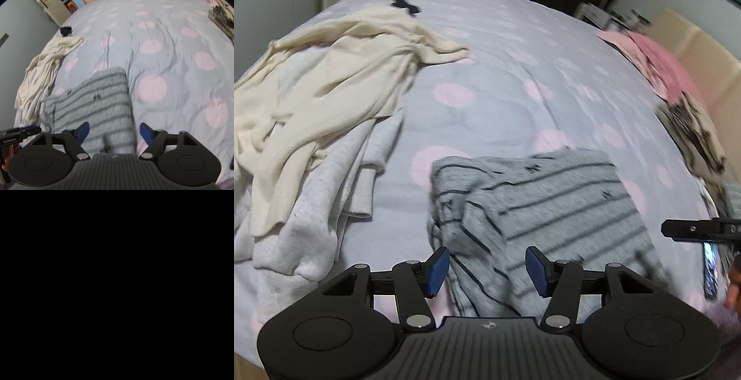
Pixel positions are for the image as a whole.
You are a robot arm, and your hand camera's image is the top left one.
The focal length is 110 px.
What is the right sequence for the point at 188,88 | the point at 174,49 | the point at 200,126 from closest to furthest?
the point at 200,126
the point at 188,88
the point at 174,49

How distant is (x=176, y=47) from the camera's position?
286 mm

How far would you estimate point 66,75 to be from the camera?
41.1 cm

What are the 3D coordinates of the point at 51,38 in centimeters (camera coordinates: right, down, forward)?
(-120.6, -110.3, 152.2)

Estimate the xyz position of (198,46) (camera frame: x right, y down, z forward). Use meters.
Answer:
(0.272, -0.171, 0.257)

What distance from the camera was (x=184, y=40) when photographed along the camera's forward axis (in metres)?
0.285

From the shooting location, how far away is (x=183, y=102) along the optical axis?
0.216m

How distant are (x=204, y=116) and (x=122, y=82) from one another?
0.716 feet

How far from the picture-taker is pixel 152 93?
252 millimetres

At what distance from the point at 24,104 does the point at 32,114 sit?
107mm

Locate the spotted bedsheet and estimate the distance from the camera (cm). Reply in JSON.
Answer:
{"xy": [168, 58], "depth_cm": 27.9}

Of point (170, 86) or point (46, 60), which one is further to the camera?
point (46, 60)

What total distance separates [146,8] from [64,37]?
51.5 centimetres

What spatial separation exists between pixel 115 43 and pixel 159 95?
271 millimetres

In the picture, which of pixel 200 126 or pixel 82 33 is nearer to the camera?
pixel 200 126

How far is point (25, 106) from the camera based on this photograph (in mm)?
351

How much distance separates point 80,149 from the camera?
6.3 centimetres

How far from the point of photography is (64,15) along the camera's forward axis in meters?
1.636
